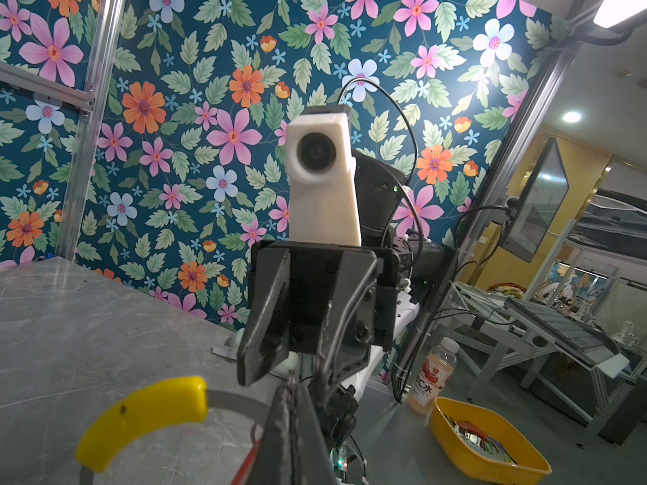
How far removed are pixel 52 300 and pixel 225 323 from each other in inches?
15.85

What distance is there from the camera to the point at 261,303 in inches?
5.63

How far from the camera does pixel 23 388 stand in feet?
1.170

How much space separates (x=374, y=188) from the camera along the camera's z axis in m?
0.249

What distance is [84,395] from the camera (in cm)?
38.9

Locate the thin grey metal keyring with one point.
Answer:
(232,397)

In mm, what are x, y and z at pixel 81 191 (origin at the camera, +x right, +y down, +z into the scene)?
(-673, -133, 682)

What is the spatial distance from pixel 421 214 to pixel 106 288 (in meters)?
0.830

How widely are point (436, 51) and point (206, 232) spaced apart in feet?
2.328

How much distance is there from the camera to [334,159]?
16.0 cm

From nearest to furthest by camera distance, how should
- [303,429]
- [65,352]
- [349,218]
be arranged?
[303,429] < [349,218] < [65,352]

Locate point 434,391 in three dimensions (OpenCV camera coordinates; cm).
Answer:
(28.1, 36.0, 73.2)

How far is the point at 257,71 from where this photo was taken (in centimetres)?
66.1

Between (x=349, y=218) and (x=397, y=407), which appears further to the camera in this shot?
(x=397, y=407)

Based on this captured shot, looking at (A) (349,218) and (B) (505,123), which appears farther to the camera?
(B) (505,123)

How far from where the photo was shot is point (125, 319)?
57.3 cm

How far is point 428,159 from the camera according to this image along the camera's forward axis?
2.344 ft

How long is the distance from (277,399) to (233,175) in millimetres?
701
